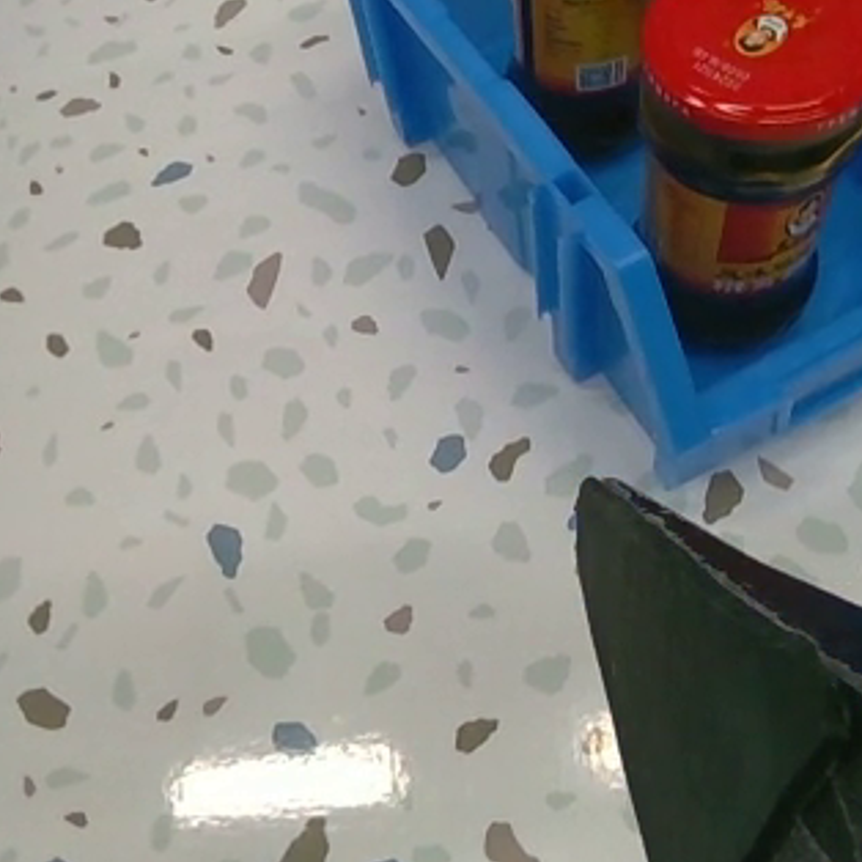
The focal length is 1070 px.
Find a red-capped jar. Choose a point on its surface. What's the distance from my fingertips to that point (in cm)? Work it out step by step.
Where the fingertips would meet: at (263, 501), depth ≈ 14.8 cm
Red-capped jar: at (764, 42), depth ≈ 28.5 cm
Ahead = object depth - fingertip depth = 28.5 - 14.8 = 13.7 cm
Right of the fingertips ≈ 12.7 cm
Down from the fingertips ≈ -10.0 cm
Total distance = √(ahead² + right² + down²) = √(13.7² + 12.7² + (-10.0)²) = 21.2 cm
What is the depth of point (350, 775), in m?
0.35
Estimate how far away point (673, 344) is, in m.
0.31
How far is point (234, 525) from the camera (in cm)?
39.8
